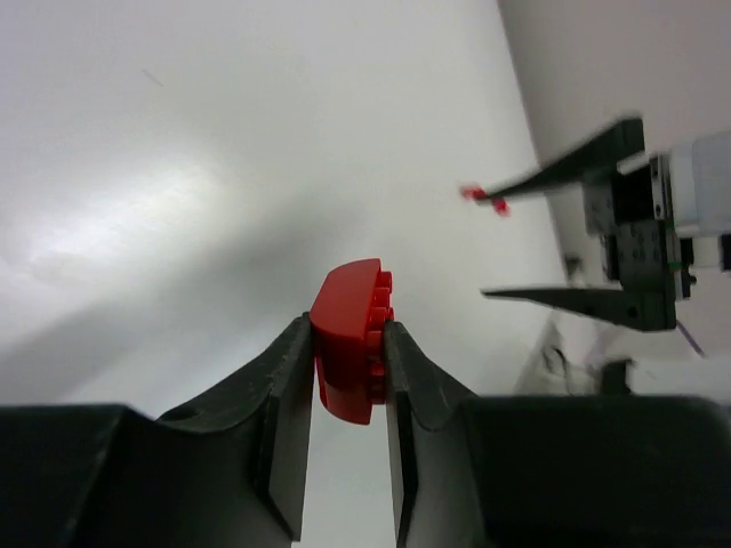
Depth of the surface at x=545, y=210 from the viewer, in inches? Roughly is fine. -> 33 in.
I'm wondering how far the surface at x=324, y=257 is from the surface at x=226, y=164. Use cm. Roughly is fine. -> 12 cm.
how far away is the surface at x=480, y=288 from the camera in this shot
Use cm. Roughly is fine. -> 62 cm.
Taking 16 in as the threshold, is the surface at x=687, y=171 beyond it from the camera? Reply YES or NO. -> NO.
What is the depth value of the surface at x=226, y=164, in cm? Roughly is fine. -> 33 cm.
